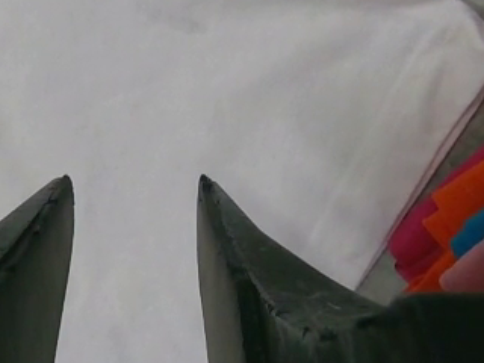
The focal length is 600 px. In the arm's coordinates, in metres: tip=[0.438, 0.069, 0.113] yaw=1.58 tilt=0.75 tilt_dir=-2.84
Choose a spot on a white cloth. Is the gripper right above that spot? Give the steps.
White cloth: at (103, 27)
Going straight down, the gripper lands at: (205, 128)
Offset right in the picture ≈ -0.043 m
Offset up in the picture ≈ 0.039 m
Picture right, in the arm's axes = (cos(yaw), sin(yaw)) = (cos(1.58), sin(1.58)) = (-0.009, 1.000)
Picture up, in the arm's axes = (-sin(yaw), cos(yaw)) = (-1.000, -0.009)
Move = offset right × picture right + offset up × picture up = -0.043 × (-0.009, 1.000) + 0.039 × (-1.000, -0.009) = (-0.039, -0.043) m
New position = tip + move = (0.438, 0.069) + (-0.039, -0.043) = (0.399, 0.026) m
Length of the move = √((-0.039)² + (-0.043)²) = 0.058 m
Lined up (within 0.02 m)? 0.058 ≥ 0.02, so no
